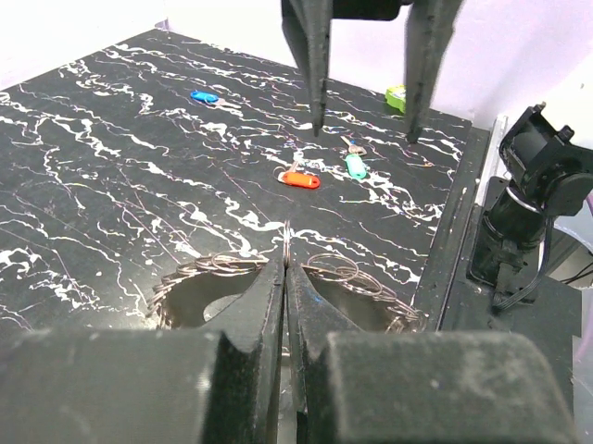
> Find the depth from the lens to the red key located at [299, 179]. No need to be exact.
0.48 metres
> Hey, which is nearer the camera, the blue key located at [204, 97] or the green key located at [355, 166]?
The green key
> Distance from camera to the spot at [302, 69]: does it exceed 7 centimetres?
Yes
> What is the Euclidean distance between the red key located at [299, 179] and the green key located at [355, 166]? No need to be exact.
0.09 metres
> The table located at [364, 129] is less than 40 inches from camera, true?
Yes
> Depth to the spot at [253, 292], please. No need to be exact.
0.11 metres
